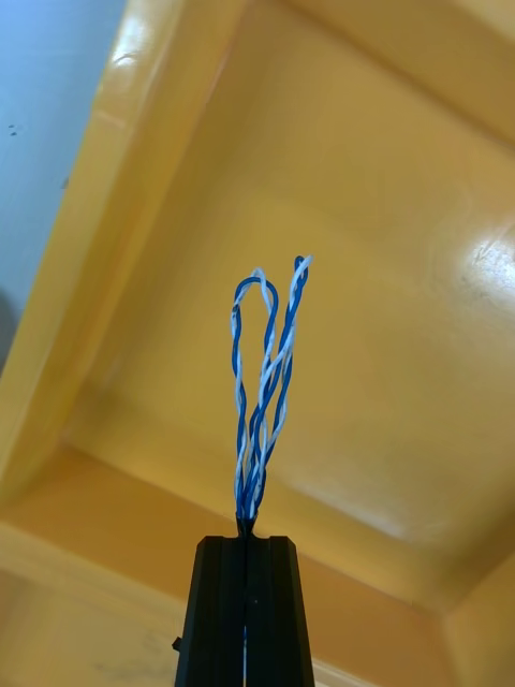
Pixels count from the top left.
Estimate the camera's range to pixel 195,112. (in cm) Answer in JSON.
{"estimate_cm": 19.7}
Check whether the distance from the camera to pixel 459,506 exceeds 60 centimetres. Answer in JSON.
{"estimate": false}
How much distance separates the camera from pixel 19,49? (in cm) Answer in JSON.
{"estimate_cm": 19.4}
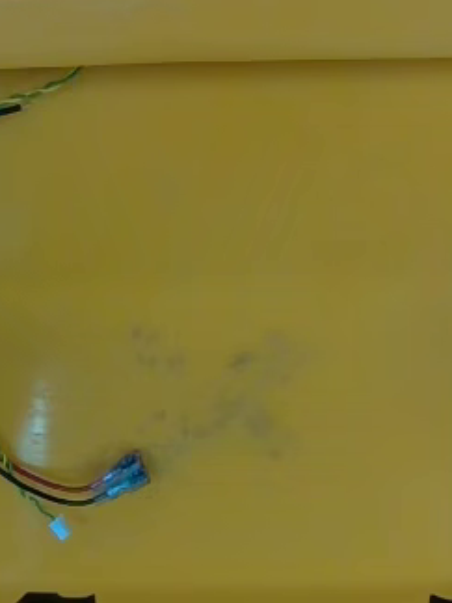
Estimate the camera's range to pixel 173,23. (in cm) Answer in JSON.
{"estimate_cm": 14.9}
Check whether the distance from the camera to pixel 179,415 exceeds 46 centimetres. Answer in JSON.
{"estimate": false}
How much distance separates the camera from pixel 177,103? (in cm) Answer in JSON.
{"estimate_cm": 22.1}
